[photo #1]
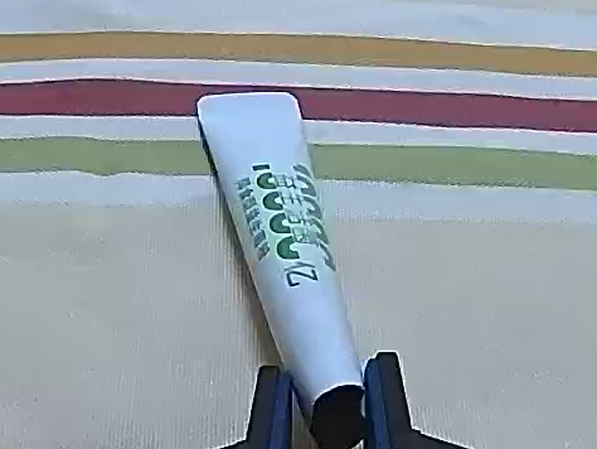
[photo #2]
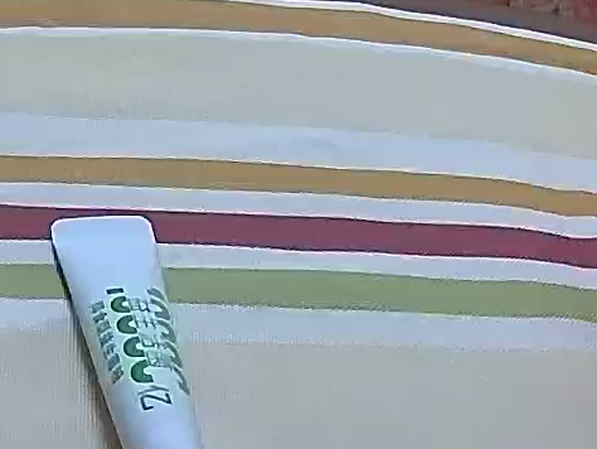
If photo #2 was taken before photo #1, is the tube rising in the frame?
Yes.
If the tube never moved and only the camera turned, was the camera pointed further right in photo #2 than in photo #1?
Yes.
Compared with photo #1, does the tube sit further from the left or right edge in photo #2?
Right.
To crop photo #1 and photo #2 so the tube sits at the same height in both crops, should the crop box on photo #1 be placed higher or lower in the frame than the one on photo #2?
Higher.
